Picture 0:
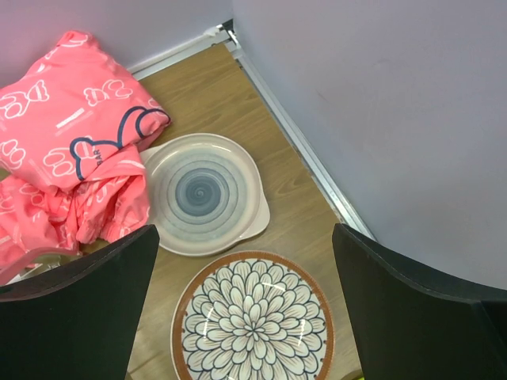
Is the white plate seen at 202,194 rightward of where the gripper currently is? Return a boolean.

false

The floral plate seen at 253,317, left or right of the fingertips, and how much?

right by 4 mm

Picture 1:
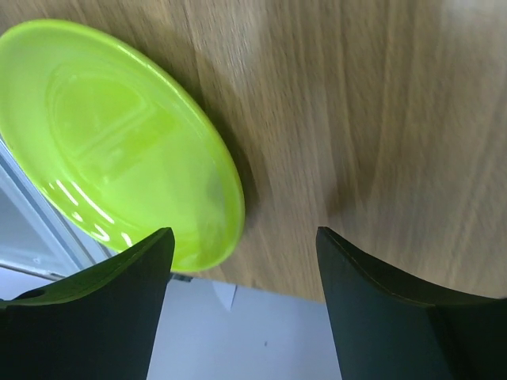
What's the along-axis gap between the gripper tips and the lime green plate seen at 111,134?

approximately 51 mm

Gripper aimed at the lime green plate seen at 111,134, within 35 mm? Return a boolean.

false

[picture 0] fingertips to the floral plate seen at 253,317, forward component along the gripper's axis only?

approximately 58 mm

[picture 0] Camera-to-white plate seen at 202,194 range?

approximately 469 mm

